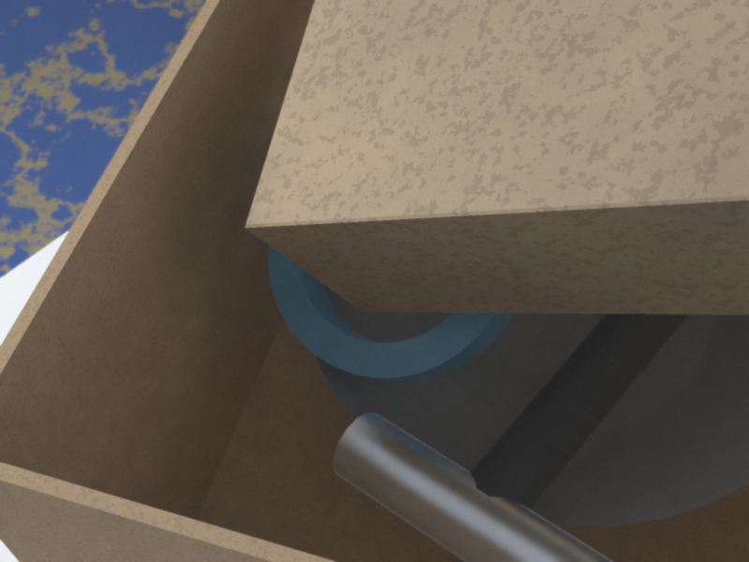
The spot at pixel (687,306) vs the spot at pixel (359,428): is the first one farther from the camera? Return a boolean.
false
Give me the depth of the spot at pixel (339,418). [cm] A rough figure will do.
It's about 53 cm away.
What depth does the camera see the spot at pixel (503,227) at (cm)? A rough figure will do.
Maybe 29 cm.
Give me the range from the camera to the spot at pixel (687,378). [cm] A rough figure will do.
Around 45 cm.
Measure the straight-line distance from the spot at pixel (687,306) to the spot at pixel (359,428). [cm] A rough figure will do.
Roughly 13 cm.
